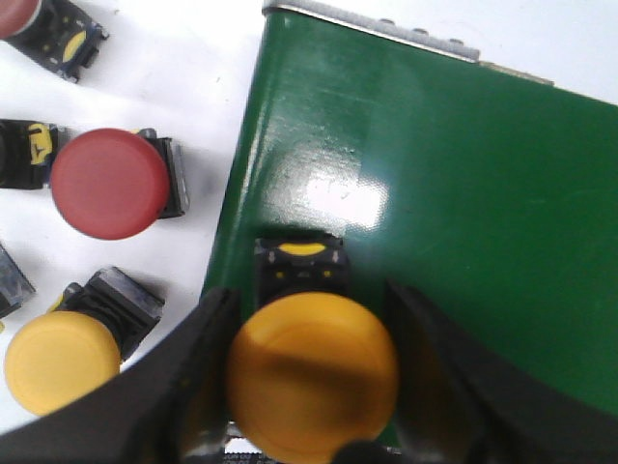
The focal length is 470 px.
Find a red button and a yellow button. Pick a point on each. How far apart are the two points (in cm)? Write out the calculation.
Red button: at (110, 181), depth ~ 16.2 cm
Yellow button: at (63, 355), depth ~ 16.3 cm
Gap in the image plane ~ 6.2 cm
Depth gap = 16.3 - 16.2 = 0.1 cm
Straight-line distance = sqrt(gap in the image plane**2 + depth gap**2) = sqrt(6.2**2 + 0.1**2) = 6.2 cm
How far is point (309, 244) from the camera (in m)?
0.14
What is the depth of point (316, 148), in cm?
17.5
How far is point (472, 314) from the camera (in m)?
0.19
